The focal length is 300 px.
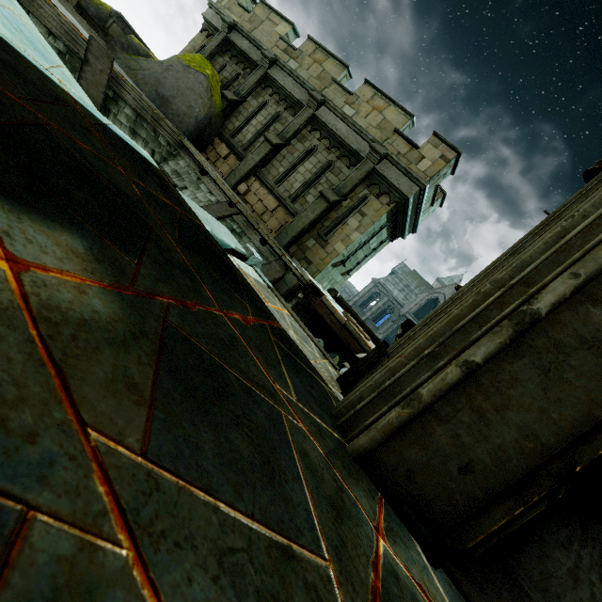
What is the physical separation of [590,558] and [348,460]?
1126 millimetres

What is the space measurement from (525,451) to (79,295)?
5.69 ft

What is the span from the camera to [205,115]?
1202 centimetres

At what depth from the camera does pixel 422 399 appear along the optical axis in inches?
55.3

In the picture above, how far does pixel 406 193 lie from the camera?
33.8 feet

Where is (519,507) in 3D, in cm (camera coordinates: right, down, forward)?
(91, 85, 125)

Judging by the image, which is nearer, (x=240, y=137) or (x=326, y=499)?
(x=326, y=499)

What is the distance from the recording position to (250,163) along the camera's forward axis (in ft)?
39.3

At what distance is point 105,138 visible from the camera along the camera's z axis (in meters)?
2.01

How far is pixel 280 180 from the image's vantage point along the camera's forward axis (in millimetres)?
12227

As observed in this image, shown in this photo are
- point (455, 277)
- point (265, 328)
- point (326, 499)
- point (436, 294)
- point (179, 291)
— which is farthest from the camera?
point (455, 277)

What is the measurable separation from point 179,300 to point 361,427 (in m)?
1.08

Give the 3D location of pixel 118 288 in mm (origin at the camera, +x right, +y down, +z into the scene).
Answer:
(-547, -38, 904)

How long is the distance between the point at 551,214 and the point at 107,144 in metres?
4.71

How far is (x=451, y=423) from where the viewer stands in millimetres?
1387

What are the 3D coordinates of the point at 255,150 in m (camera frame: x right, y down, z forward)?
(-1.82, -5.99, 12.01)

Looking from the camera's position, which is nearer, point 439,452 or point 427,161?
point 439,452

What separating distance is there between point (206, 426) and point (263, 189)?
40.2 feet

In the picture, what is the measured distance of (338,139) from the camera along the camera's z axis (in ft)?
37.8

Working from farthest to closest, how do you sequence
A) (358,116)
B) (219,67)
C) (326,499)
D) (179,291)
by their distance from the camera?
(219,67) > (358,116) > (179,291) > (326,499)

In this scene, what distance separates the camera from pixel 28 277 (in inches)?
25.6

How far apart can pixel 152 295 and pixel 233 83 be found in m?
16.0

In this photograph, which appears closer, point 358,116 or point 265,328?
point 265,328
